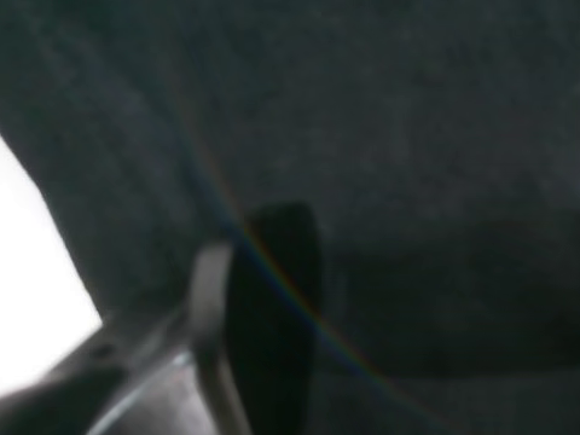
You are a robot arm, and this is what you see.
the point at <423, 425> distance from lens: 11.0 centimetres.
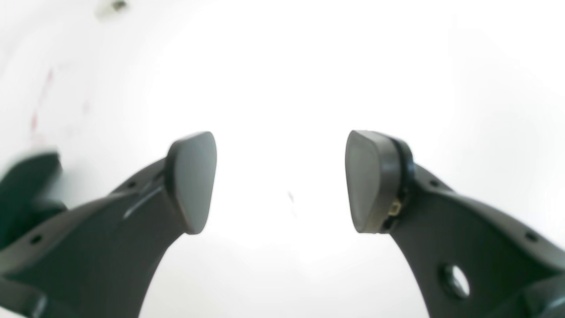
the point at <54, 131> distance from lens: 27.3 centimetres.
